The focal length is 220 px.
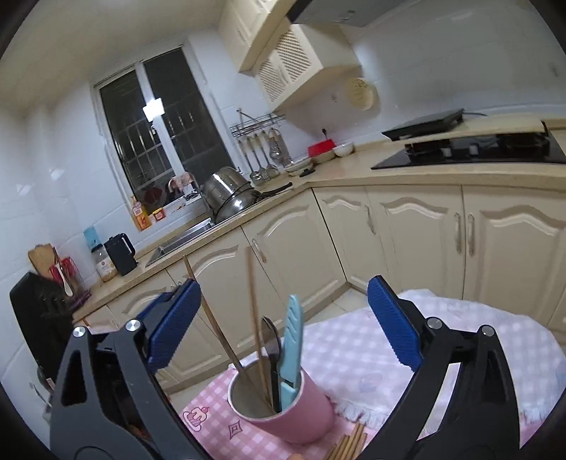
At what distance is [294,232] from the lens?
1.171m

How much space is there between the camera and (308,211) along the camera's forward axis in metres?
1.193

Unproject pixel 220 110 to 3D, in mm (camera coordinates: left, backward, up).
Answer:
(493, -1482, 819)

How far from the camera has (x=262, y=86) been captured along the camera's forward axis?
5.011ft

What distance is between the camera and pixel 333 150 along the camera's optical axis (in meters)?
1.559

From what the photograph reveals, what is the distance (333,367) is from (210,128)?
1716 mm

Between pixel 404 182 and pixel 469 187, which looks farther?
pixel 404 182

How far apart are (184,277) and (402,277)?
101.4cm

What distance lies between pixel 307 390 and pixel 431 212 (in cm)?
64.2

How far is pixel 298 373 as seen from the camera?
0.161 metres

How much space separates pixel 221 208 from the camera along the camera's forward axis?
123.1 centimetres

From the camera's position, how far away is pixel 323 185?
1.066 m

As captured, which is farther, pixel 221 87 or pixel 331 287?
pixel 221 87

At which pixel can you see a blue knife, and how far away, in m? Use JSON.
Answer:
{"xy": [294, 340], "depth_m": 0.169}

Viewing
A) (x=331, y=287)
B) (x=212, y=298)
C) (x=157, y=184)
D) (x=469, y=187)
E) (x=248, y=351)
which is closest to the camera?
(x=469, y=187)

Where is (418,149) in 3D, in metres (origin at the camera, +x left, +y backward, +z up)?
(-0.512, -0.695, 0.261)

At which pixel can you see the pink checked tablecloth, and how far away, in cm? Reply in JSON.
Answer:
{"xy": [354, 354], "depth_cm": 25.3}

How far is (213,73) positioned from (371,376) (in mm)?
1938

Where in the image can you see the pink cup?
[301,414]

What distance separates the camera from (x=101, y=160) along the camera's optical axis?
1.132m
